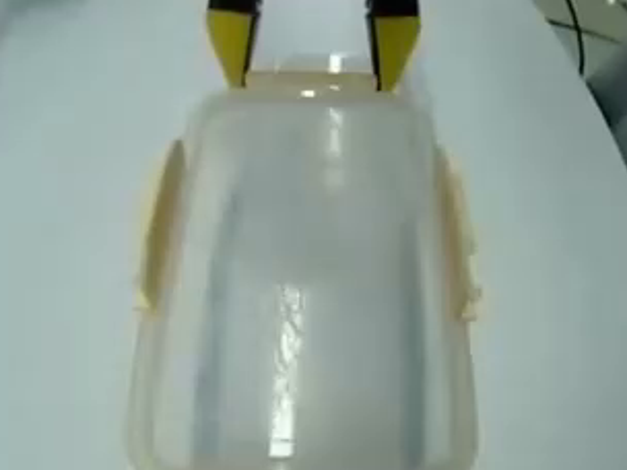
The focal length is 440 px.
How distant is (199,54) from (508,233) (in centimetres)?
28.4

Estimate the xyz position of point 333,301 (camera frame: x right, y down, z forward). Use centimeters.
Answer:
(0.8, 2.8, 18.3)

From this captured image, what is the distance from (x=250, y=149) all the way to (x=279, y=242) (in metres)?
0.048

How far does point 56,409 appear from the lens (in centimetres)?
20.2

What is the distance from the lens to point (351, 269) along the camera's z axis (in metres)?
0.189

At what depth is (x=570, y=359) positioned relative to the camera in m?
0.208

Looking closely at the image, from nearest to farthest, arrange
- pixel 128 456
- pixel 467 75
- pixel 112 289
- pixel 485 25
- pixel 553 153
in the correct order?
pixel 128 456
pixel 112 289
pixel 553 153
pixel 467 75
pixel 485 25

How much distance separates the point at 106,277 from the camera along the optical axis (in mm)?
243

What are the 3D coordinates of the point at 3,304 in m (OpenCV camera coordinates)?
(-0.208, 0.038, 0.237)

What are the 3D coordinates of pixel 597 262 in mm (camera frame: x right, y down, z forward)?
(182, 11, 238)

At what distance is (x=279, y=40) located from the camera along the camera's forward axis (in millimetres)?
352

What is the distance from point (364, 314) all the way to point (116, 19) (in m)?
0.425

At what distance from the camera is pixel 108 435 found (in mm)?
195

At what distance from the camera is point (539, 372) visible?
0.673ft

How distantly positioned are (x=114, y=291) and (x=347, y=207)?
145mm

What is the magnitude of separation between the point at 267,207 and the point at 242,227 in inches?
0.57

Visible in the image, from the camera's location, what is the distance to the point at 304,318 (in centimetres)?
18.0

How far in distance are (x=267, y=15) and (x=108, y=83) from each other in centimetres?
15.7

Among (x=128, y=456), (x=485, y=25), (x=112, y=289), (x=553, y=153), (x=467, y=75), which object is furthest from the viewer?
(x=485, y=25)

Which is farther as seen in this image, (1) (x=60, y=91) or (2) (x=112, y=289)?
(1) (x=60, y=91)

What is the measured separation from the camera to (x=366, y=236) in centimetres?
19.4

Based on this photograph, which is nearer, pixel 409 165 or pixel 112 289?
pixel 409 165

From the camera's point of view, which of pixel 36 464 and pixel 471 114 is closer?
pixel 36 464
